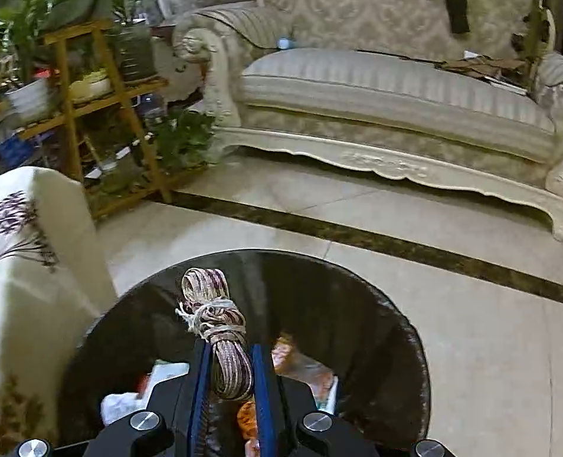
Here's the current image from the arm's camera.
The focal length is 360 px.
**Question:** Less than 0.9 m from the camera: is that where the spot at pixel <498, 57> is?
**Answer:** no

**Question:** Less than 3 m from the camera: is that where the spot at pixel <481, 130> is?
**Answer:** yes

**Question:** Less than 0.1 m from the camera: is that where the spot at pixel <360, 364> is?
**Answer:** no

**Question:** Less than 0.6 m from the camera: is that where the spot at pixel <168, 117> is?
**Answer:** no

**Question:** Less than 0.7 m from the camera: is that where the spot at pixel <324, 164> is?
**Answer:** no

**Question:** Less than 1 m from the camera: is that where the spot at pixel <196, 163> is?
**Answer:** no

**Question:** I'm wondering how far the spot at pixel <168, 117> is from the spot at pixel <481, 130>.
**Answer:** 1.23 m

**Question:** How far from the camera would you say the spot at pixel <484, 201> is?
**Answer:** 1.41 m

